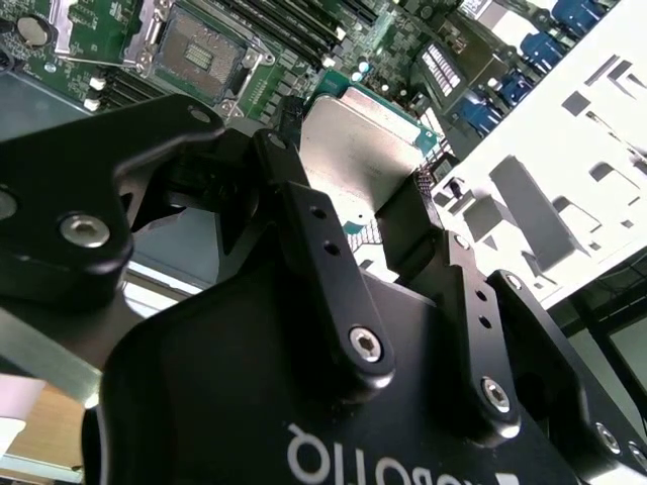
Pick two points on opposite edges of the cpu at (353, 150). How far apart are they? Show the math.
Real span ≈ 4.3 cm
Opposite edges: (310, 111), (396, 188)
Apparent span = √((396 - 310)² + (188 - 111)²) = 115 px
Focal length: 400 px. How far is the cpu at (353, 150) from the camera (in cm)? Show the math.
Distance = focal length · real span / apparent span = 400 · 4.3 / 115 = 15.0 cm
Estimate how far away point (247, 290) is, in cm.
7.7
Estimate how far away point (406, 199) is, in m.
0.15
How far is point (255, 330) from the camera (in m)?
0.07
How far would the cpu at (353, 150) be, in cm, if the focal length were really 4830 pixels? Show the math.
Distance = focal length · real span / apparent span = 4830 · 4.3 / 115 = 180.6 cm
